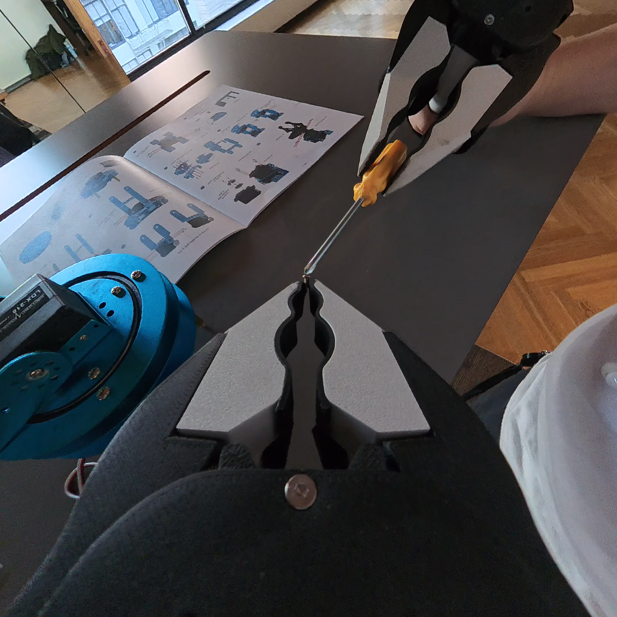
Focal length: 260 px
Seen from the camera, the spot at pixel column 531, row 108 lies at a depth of 25.2 cm.
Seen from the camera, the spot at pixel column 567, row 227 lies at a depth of 138.4 cm.
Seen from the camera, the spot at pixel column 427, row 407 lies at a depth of 7.0 cm.
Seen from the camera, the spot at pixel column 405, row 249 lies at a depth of 22.4 cm.
